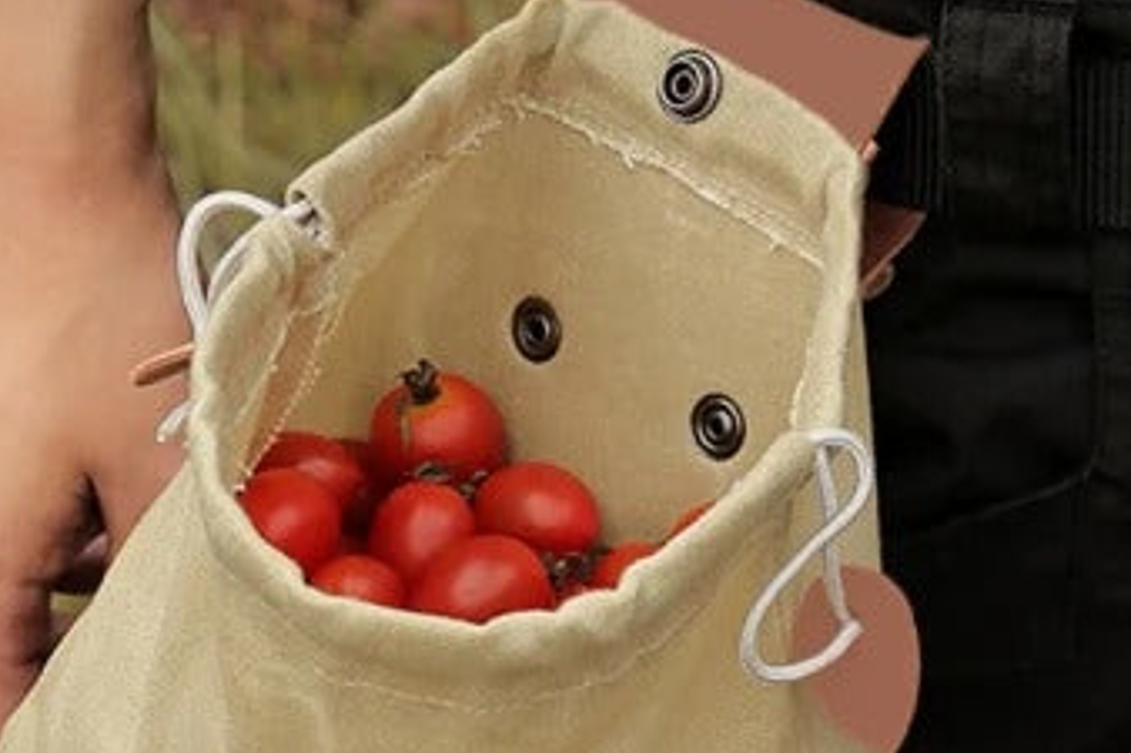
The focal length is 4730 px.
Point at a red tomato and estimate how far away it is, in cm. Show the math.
Position in the image: (483, 580)
Endpoints: (409, 590), (547, 573)
Span in the image = √((547 − 409)² + (590 − 573)²) = 139 px
Physical span ≈ 3.0 cm
Distance = focal length × physical span / span in the image = 4730 × 3.0 / 139 = 102.1 cm
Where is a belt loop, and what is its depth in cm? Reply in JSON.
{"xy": [1005, 108], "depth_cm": 103.0}
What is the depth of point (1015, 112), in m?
1.029
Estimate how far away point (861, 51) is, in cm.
104.1
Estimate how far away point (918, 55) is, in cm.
103.5
